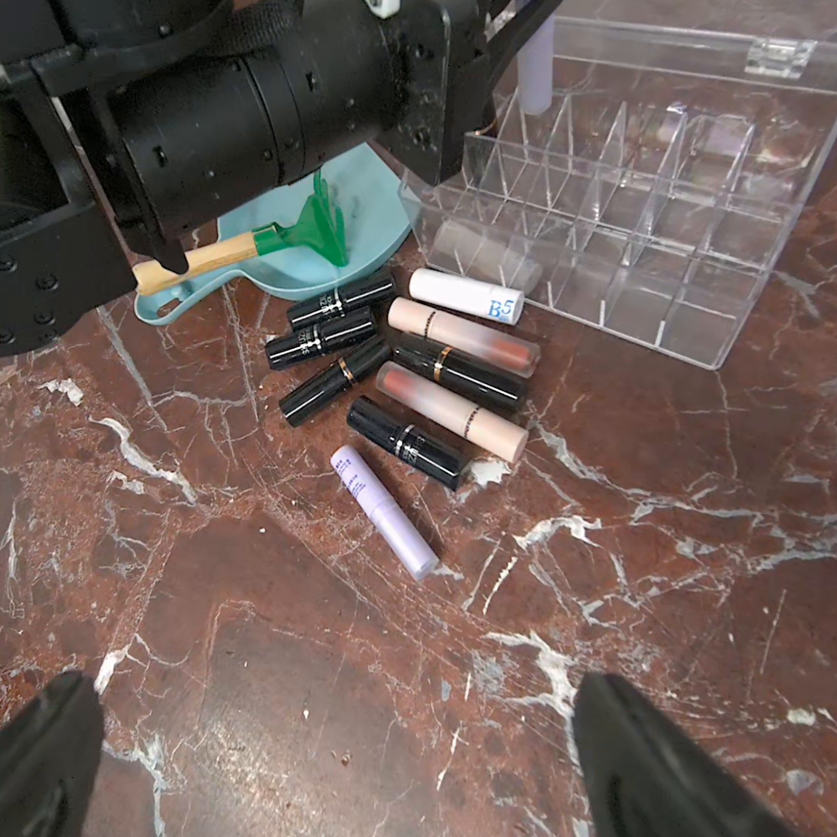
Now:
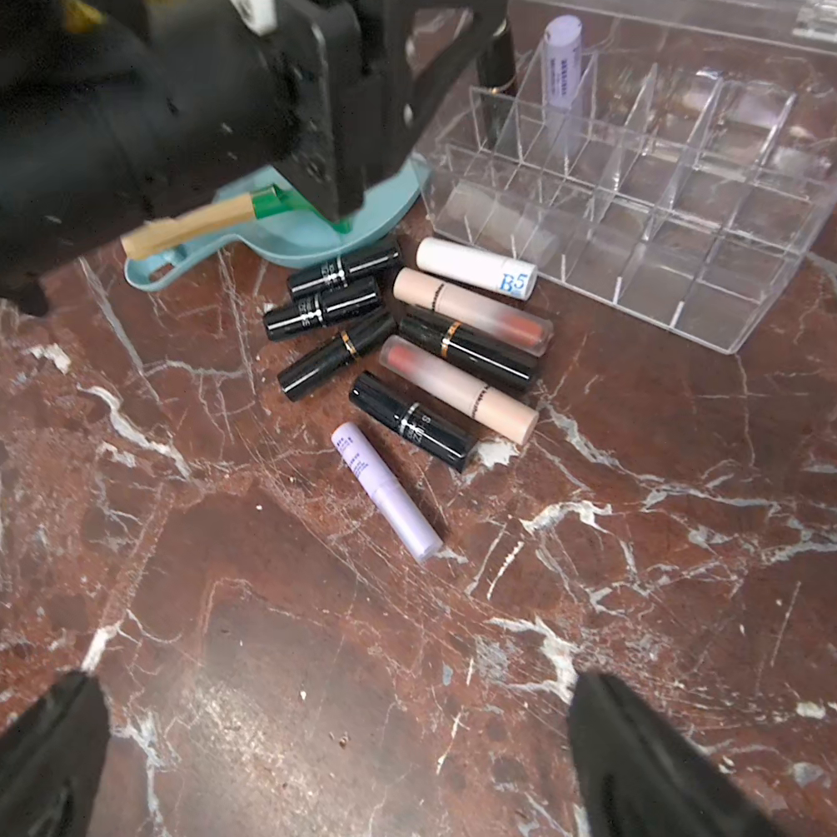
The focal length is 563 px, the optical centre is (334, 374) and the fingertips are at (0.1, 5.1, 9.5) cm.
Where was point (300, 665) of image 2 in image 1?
[302, 685]
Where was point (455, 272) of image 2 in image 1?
[446, 300]
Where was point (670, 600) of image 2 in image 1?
[660, 611]
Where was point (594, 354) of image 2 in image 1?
[580, 374]
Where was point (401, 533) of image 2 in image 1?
[399, 552]
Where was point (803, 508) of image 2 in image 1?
[785, 517]
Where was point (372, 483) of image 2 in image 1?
[370, 504]
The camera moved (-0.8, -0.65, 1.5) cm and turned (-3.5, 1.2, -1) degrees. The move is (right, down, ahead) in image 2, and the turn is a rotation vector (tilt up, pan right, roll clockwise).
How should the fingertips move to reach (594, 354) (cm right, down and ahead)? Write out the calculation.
In image 1: (580, 374)
Lens distortion: small
Without the rotation = (580, 374) rotated by (3.5, -1.2, 1) degrees = (567, 344)
Shift in x = 567 - 594 = -27 px
Pixels from centre = 567 - 334 = 233 px
Depth = (focal length · move right - pixels from centre · move ahead) / shift = (563 · (-0.8) - 233 · 1.5) / (-27) = (-450.4 - 349.5) / (-27) = -799.9 / (-27) = 29.6 cm
Right of the camera = (x - centre x) · depth / focal length = (594 - 334) · 29.6 / 563 = 13.7 cm
Down from the camera = (y - centre y) · depth / focal length = (354 - 374) · 29.6 / 563 = -1.1 cm
From the fingertips = (right, down, depth) - fingertips = (13.7, -1.1, 29.6) - (0.1, 5.1, 9.5) = (13.6, -6.2, 20.1) cm
Between the fingers? no
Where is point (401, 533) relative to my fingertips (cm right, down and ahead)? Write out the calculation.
In image 1: (399, 552)
Lens distortion: small
Without the rotation = (399, 552) rotated by (3.5, -1.2, 1) degrees = (383, 515)
Shift in x = 383 - 401 = -18 px
Pixels from centre = 383 - 334 = 49 px
Depth = (focal length · move right - pixels from centre · move ahead) / shift = (563 · (-0.8) - 49 · 1.5) / (-18) = (-450.4 - 73.5) / (-18) = -523.9 / (-18) = 29.1 cm
Right of the camera ≈ 3.5 cm
Down from the camera ≈ 7.7 cm
From the fingertips = (right, down, depth) - fingertips = (3.5, 7.7, 29.1) - (0.1, 5.1, 9.5) = (3.4, 2.6, 19.6) cm
Between the fingers? no
